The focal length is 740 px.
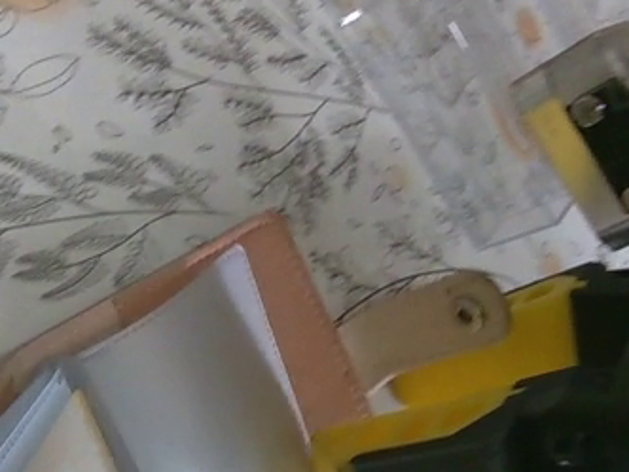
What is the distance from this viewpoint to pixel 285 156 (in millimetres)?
225

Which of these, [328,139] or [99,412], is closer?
[99,412]

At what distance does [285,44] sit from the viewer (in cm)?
23.6

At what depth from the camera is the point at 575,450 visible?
14.2cm

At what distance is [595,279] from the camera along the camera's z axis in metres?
0.211

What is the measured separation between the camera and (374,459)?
15.7 centimetres

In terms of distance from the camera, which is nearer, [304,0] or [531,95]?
[531,95]

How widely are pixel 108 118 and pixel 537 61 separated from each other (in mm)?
231

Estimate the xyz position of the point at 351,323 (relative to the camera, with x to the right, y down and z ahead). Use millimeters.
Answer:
(11, 25, 224)

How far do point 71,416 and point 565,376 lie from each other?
0.105 meters

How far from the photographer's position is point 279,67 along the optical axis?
0.232 metres

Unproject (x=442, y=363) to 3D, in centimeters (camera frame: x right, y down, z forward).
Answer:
(3.7, 3.6, 22.2)

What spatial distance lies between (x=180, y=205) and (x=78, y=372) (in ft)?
0.174

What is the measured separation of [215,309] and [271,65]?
0.272 feet

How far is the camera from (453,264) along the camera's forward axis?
10.57 inches

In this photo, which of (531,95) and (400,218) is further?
(400,218)

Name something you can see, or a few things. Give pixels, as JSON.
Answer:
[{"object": "clear stand", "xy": [455, 78]}]

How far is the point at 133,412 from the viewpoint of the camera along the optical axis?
0.171 m
